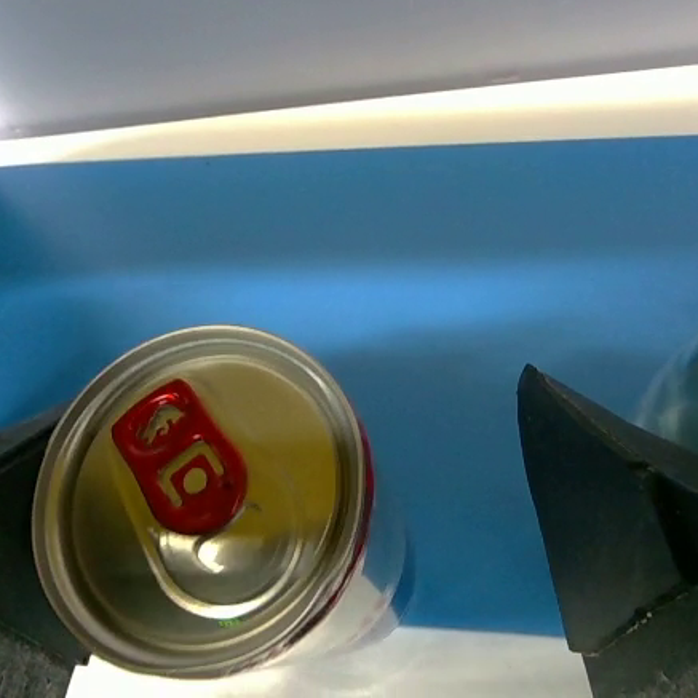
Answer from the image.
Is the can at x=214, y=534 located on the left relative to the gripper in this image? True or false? true
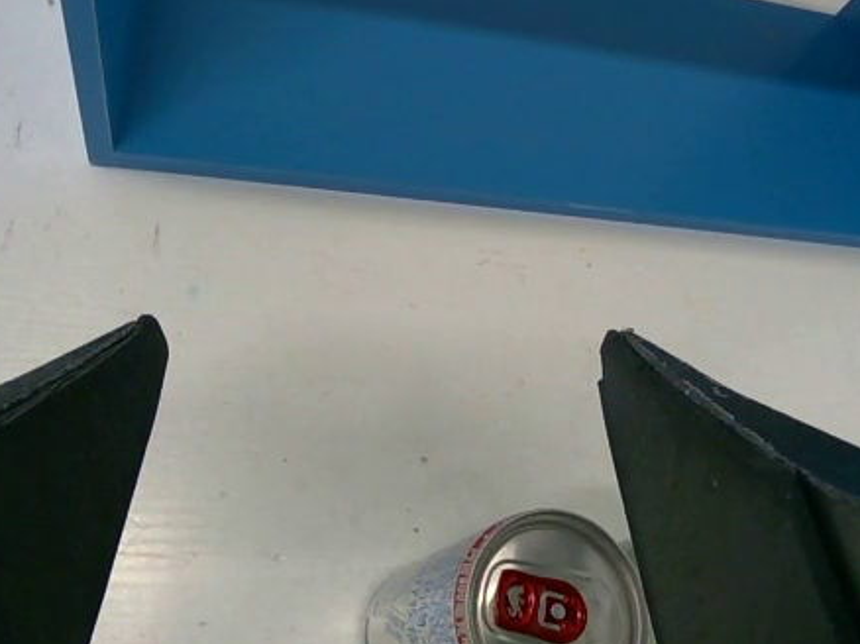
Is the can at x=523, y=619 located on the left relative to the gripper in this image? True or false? false
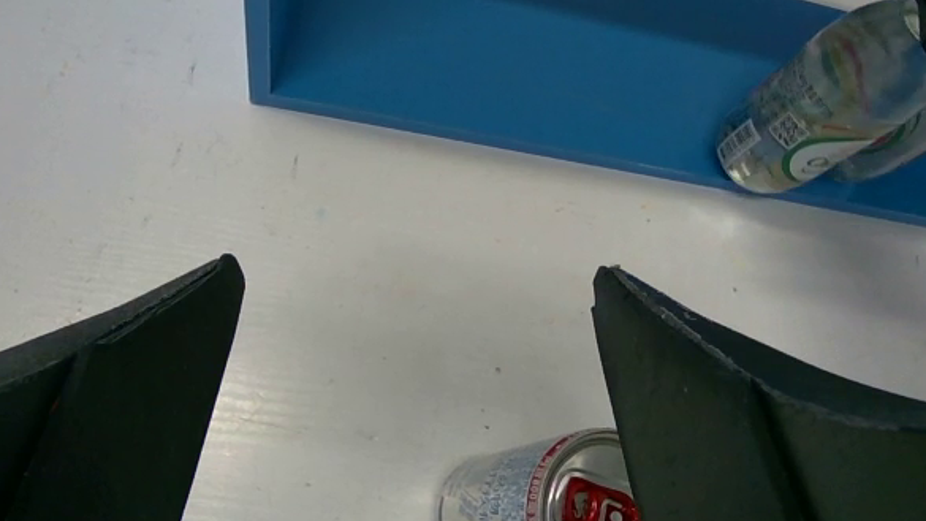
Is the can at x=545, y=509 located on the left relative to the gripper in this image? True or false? false
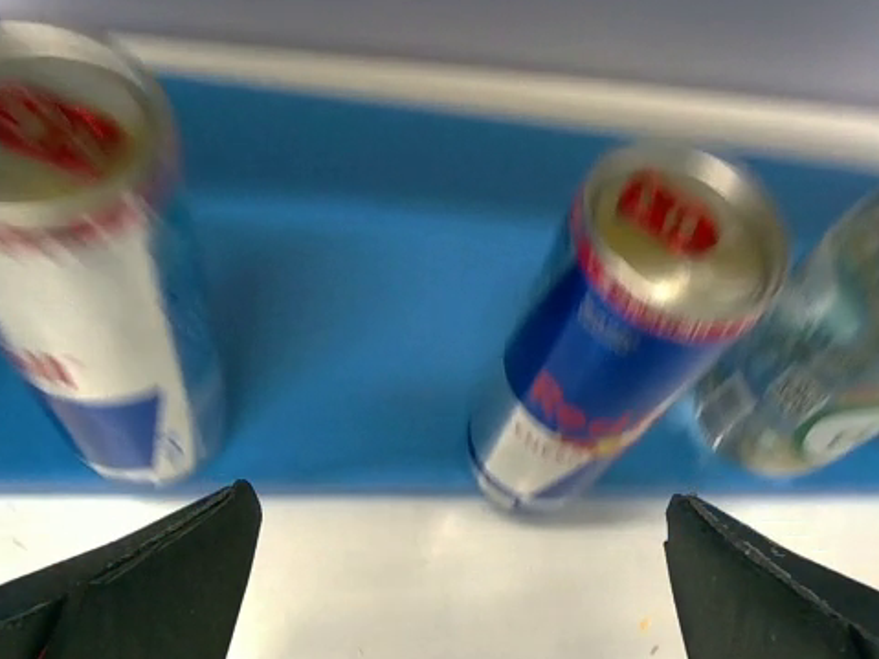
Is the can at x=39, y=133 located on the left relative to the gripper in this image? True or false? true
